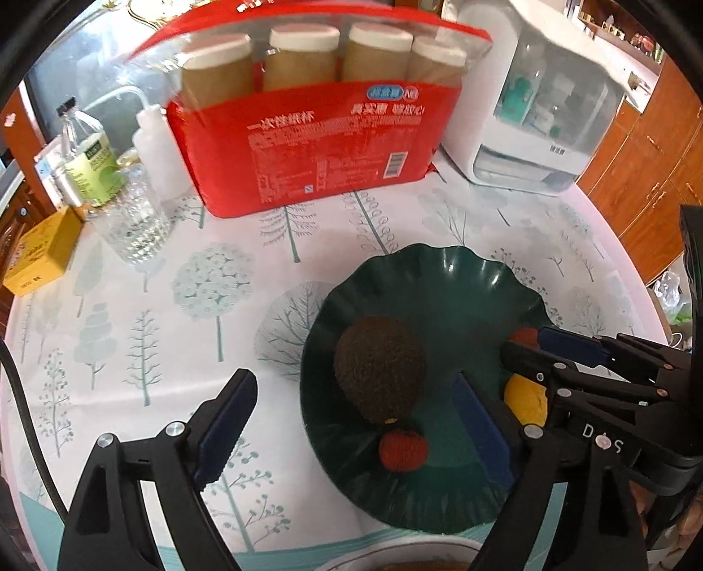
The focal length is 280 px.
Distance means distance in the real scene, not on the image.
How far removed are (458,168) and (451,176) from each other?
1.10 inches

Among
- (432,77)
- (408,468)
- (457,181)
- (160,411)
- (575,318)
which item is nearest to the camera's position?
(408,468)

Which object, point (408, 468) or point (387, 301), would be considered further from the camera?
point (387, 301)

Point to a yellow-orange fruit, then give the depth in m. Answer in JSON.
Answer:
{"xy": [526, 399], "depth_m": 0.159}

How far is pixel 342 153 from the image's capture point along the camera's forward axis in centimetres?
25.0

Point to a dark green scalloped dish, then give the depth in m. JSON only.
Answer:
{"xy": [447, 283], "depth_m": 0.241}

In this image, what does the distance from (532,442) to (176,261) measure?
0.314 metres

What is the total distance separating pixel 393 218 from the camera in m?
0.297

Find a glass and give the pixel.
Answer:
(138, 224)

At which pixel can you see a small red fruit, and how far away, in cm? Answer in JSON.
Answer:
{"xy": [403, 449], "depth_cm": 15.1}

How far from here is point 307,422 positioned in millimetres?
162

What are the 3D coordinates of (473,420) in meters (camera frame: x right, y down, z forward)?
(0.046, 0.050, 0.088)

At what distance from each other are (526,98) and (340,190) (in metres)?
0.315

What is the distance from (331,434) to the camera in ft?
0.535

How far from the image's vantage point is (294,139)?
0.213 meters

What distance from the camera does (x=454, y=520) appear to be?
0.432 ft

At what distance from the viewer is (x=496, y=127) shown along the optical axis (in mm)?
252

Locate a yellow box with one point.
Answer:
[39,256]

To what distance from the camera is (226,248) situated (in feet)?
0.855

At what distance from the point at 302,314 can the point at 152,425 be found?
0.555 feet

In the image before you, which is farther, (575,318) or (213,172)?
(575,318)

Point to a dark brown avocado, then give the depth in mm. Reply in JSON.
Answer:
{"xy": [380, 368], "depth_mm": 155}

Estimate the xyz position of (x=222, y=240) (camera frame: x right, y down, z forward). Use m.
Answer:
(-0.135, -0.048, 0.266)
